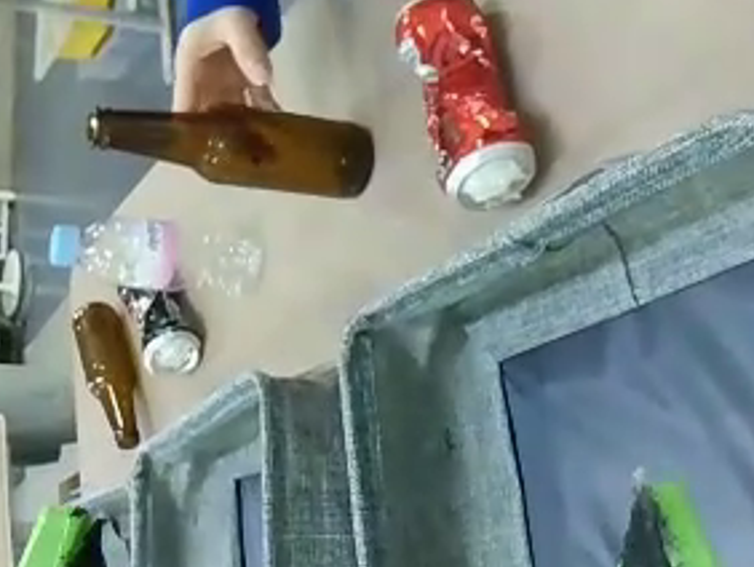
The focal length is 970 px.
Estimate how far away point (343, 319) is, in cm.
68.1
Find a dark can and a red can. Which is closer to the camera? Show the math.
Dark can: at (172, 346), depth ≈ 90.0 cm
Red can: at (487, 161), depth ≈ 49.4 cm
Comparison: 49.4 < 90.0
Answer: red can
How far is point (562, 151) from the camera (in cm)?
49.9
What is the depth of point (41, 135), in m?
4.618
